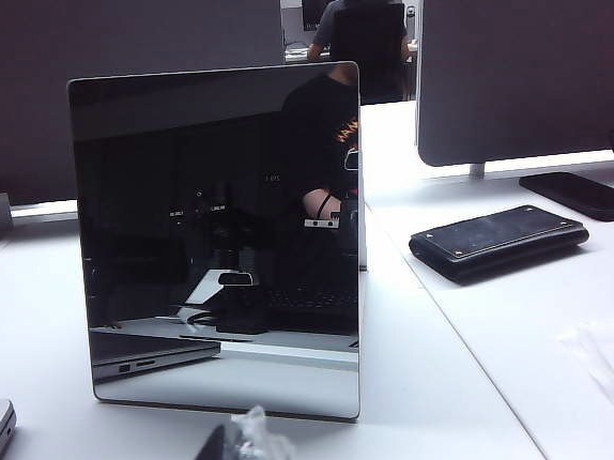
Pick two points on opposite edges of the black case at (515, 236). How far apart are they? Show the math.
Physical size ≈ 17.6 cm
Opposite edges: (421, 260), (576, 221)
Size in pixels = sqrt((576 - 421)^2 + (260 - 221)^2) = 160 px
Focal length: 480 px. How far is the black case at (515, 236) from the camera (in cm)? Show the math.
Depth = focal length * physical size / size in pixels = 480 * 17.6 / 160 = 52.8 cm
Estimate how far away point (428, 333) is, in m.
0.406
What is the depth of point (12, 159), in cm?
72.1
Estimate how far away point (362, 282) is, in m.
0.494
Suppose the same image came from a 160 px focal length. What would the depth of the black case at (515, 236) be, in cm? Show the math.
Depth = focal length * physical size / size in pixels = 160 * 17.6 / 160 = 17.6 cm
